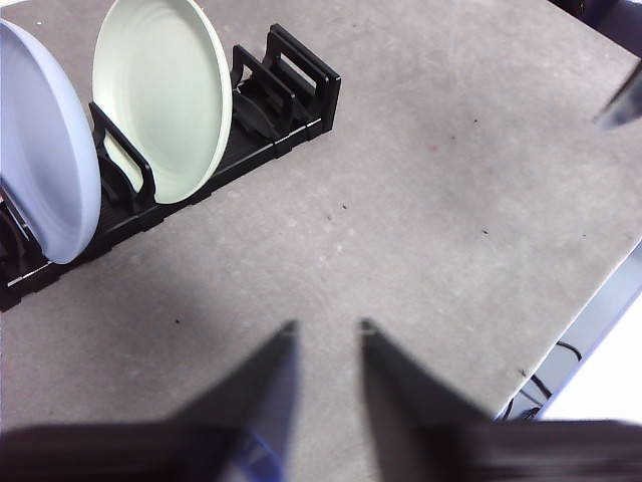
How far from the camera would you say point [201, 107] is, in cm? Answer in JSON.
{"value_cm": 42.3}
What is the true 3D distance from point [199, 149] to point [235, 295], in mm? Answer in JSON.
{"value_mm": 145}
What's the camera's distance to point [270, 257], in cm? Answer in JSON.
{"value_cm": 46.8}
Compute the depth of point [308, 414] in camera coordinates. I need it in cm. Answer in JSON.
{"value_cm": 39.2}
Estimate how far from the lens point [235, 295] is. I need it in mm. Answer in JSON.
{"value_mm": 440}
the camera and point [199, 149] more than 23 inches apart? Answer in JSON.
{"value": false}
